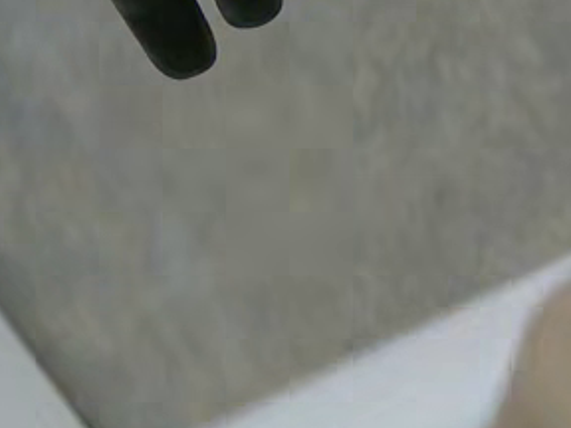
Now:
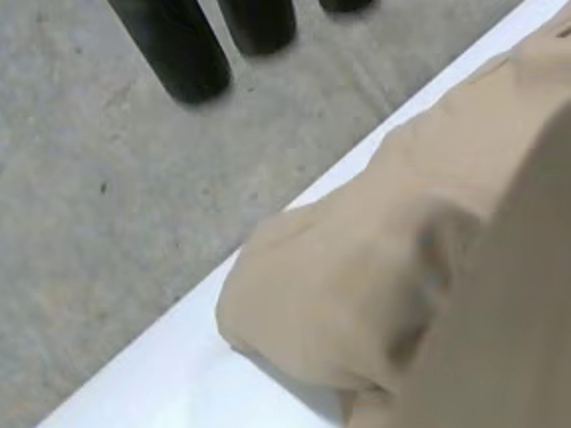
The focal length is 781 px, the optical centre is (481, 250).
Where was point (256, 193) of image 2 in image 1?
[558, 233]
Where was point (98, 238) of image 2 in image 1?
[422, 235]
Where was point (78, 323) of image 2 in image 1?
[384, 299]
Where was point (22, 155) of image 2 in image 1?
[389, 153]
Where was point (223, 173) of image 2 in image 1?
[537, 209]
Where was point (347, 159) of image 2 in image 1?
out of view
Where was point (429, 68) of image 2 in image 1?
out of view
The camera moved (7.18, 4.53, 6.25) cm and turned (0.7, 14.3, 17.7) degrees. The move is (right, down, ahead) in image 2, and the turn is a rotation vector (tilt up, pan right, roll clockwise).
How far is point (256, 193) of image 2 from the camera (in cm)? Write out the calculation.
Match in image 1: (558, 233)
Lens distortion: small
Corrected for the turn = (558, 233) rotated by (-0.7, -14.3, -17.7) degrees = (358, 250)
Parallax in x = 358 - 256 = 102 px
Pixels from centre = 358 - 481 = -123 px
Depth = (focal length * move right - pixels from centre * move ahead) / parallax = (781 * 7.18 - (-123) * 6.25) / 102 = (5607.58 - (-768.75)) / 102 = 6376.33 / 102 = 62.5 cm
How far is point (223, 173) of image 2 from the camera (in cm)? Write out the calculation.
Match in image 1: (537, 209)
Lens distortion: small
Corrected for the turn = (537, 209) rotated by (-0.7, -14.3, -17.7) degrees = (330, 233)
Parallax in x = 330 - 223 = 107 px
Pixels from centre = 330 - 481 = -151 px
Depth = (focal length * move right - pixels from centre * move ahead) / parallax = (781 * 7.18 - (-151) * 6.25) / 107 = (5607.58 - (-943.75)) / 107 = 6551.33 / 107 = 61.2 cm
